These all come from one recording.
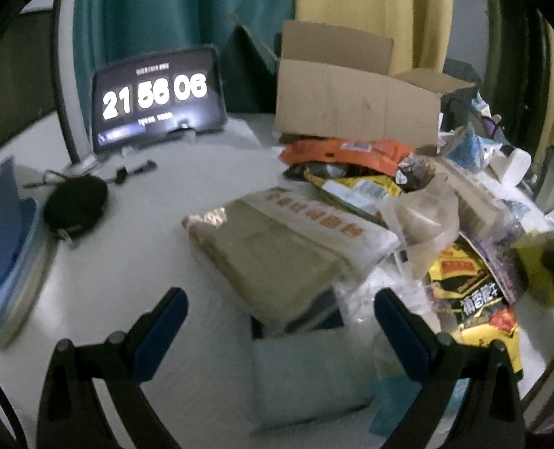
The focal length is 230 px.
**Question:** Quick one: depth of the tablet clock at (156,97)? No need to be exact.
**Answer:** about 297mm

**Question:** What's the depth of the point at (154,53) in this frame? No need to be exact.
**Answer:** about 272mm

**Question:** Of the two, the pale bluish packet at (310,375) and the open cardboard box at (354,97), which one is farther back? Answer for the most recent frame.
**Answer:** the open cardboard box

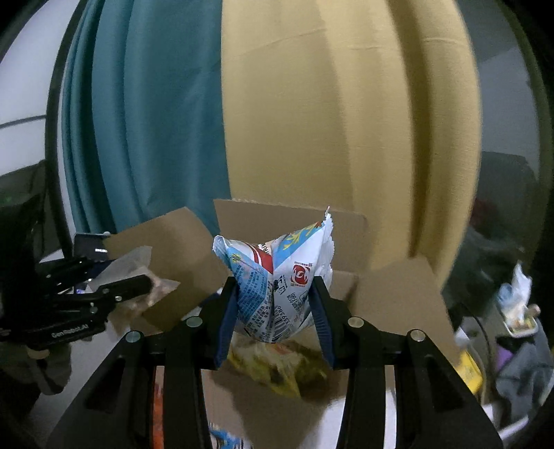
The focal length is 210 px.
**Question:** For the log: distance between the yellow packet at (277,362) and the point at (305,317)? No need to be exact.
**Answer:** about 162mm

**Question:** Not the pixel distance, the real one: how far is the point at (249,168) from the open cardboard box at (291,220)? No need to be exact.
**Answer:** about 107mm

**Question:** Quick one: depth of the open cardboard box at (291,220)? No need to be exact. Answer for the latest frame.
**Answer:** about 333mm

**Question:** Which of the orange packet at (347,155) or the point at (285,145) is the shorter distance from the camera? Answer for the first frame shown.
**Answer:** the orange packet at (347,155)

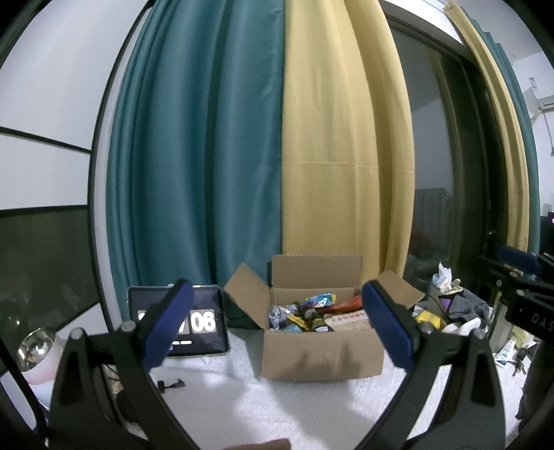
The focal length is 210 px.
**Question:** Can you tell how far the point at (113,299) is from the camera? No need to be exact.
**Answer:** about 424mm

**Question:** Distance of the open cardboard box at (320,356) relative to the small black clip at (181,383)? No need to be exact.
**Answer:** about 298mm

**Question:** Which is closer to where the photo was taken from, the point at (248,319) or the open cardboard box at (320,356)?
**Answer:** the open cardboard box at (320,356)

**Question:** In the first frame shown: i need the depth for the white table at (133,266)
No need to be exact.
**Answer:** about 149mm

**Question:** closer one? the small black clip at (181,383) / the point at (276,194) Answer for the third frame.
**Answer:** the small black clip at (181,383)

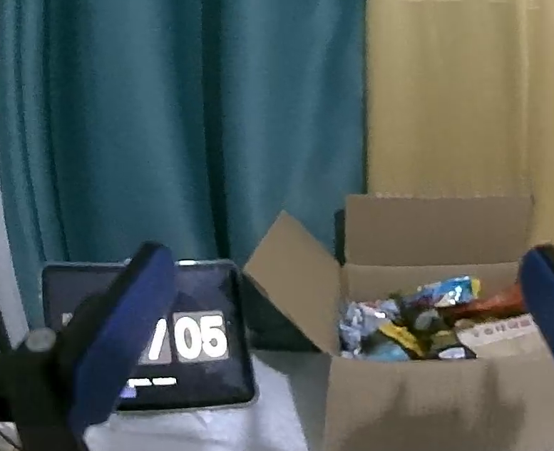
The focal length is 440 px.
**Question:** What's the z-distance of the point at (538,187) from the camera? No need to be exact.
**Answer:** about 526mm

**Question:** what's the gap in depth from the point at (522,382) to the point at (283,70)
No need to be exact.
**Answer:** about 140mm

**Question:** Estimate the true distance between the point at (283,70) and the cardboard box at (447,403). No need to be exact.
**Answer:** about 408mm

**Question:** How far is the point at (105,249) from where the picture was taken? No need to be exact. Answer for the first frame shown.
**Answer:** about 158mm

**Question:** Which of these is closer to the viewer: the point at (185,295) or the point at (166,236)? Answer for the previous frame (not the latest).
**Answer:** the point at (185,295)

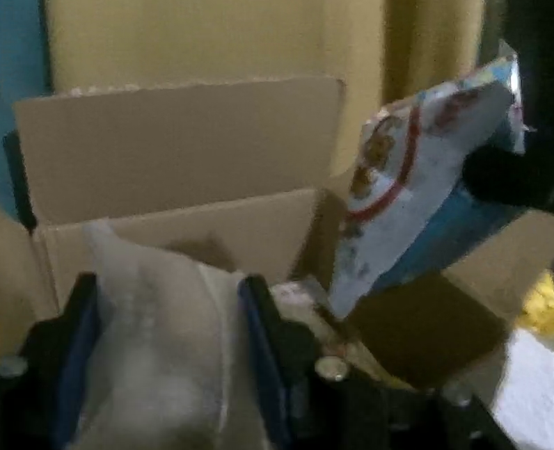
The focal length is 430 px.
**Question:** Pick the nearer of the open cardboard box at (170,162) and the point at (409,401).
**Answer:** the point at (409,401)

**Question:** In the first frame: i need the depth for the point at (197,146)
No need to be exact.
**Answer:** about 320mm

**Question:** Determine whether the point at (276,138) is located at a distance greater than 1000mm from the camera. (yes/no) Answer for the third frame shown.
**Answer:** no

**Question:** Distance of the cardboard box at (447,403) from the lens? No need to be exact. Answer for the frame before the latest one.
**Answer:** about 370mm

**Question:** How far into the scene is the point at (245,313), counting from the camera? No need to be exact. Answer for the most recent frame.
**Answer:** about 108mm

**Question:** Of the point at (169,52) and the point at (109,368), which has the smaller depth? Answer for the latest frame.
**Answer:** the point at (109,368)

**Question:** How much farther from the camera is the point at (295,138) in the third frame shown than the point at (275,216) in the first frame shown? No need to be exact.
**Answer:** 382mm

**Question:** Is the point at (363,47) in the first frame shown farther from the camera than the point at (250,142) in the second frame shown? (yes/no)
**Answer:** yes

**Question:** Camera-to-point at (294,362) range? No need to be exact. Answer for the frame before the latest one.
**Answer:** about 604mm

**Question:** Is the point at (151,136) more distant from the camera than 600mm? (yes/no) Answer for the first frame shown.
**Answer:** no

